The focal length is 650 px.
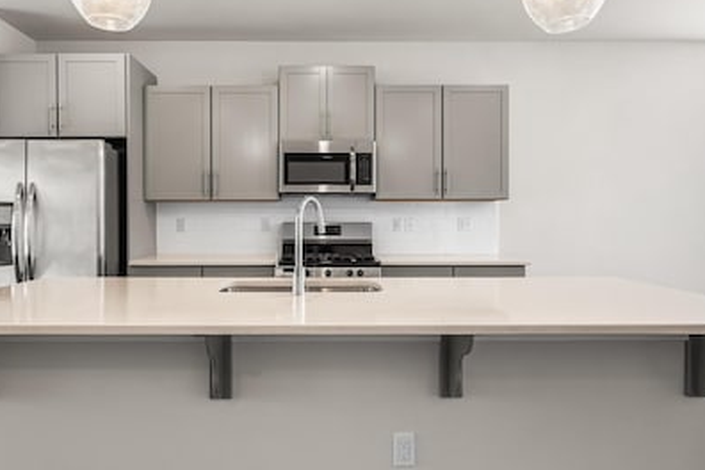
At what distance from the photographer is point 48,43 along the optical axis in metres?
4.90

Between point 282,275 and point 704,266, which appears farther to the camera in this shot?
point 704,266

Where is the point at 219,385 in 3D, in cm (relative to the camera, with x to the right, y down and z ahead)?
(-41, 46, 200)

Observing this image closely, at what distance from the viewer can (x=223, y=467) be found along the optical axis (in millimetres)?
2040

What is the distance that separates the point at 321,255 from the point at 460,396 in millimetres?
2629

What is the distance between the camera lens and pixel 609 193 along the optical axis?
5157 mm

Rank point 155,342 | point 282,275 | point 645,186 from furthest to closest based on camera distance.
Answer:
1. point 645,186
2. point 282,275
3. point 155,342

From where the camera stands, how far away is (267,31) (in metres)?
4.72

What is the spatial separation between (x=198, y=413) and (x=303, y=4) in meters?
2.96

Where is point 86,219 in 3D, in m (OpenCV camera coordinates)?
(-1.63, -0.09, 3.94)

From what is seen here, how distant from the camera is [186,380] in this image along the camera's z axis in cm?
204

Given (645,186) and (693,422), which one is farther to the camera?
(645,186)

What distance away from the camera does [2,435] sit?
6.61ft

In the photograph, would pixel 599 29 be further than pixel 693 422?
Yes

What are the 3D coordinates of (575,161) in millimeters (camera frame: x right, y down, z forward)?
(1729, -573, 5140)

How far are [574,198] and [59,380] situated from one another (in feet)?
13.6

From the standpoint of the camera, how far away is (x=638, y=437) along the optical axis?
2083 mm

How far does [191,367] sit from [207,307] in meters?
0.24

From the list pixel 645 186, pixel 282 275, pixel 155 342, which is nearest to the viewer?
pixel 155 342

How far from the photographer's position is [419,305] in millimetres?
1987

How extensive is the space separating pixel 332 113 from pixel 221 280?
2173 millimetres

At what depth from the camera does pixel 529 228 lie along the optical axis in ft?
16.8

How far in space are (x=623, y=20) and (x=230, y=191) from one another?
299 cm
